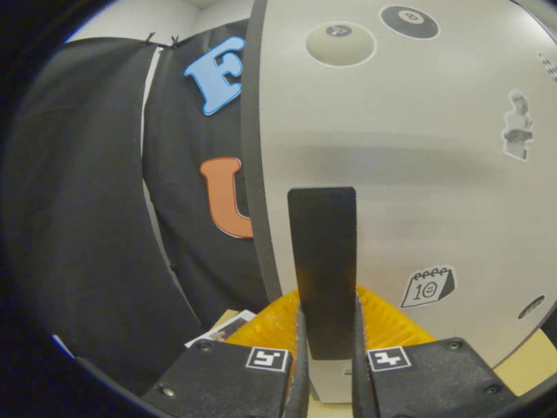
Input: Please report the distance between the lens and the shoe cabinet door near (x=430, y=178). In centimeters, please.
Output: 12.2
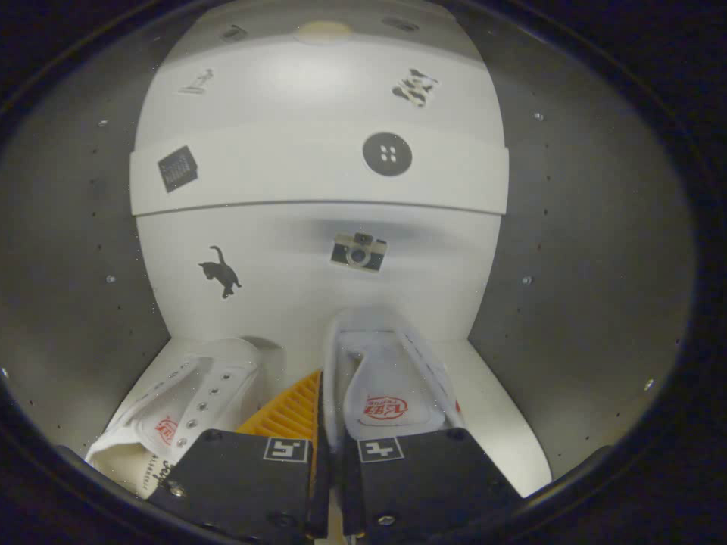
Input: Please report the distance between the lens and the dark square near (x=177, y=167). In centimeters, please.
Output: 14.6
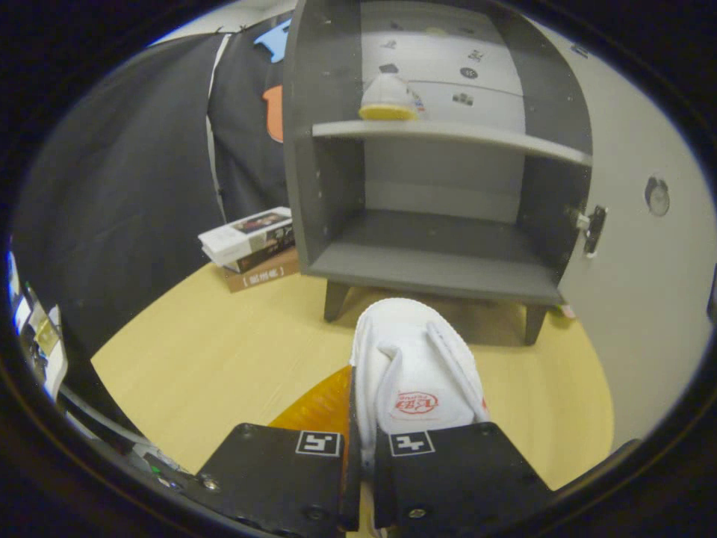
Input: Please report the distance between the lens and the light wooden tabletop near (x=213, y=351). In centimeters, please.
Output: 30.5
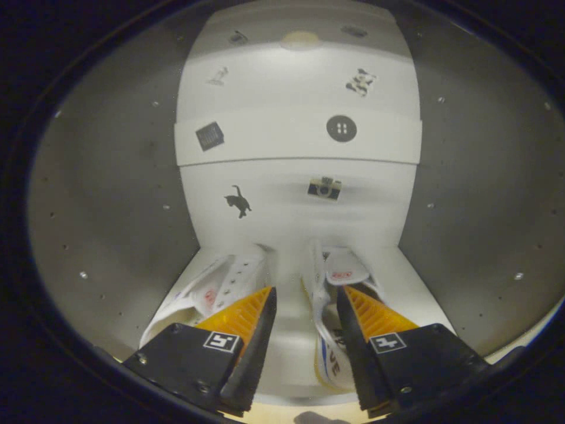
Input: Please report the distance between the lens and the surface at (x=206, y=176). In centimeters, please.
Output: 25.9
